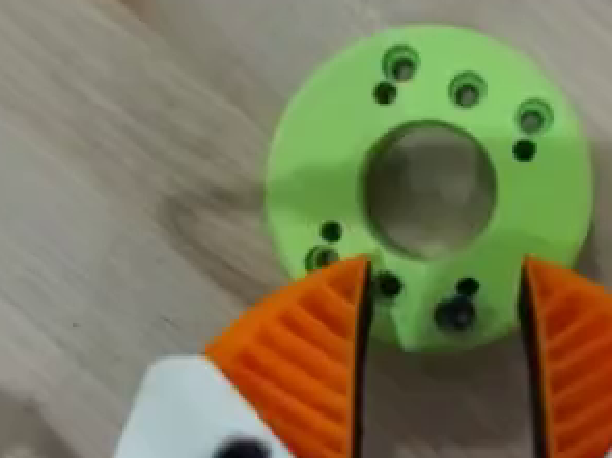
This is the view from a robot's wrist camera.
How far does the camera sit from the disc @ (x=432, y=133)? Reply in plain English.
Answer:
From the viewpoint of this photo, the disc @ (x=432, y=133) is 220 millimetres away.
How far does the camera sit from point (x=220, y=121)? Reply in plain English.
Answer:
From the viewpoint of this photo, point (x=220, y=121) is 234 millimetres away.
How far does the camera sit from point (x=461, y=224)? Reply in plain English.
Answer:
From the viewpoint of this photo, point (x=461, y=224) is 219 millimetres away.
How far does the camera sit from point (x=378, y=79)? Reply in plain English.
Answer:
From the viewpoint of this photo, point (x=378, y=79) is 205 millimetres away.
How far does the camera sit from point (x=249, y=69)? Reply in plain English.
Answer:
From the viewpoint of this photo, point (x=249, y=69) is 232 millimetres away.
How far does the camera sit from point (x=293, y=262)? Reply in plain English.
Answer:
From the viewpoint of this photo, point (x=293, y=262) is 211 millimetres away.
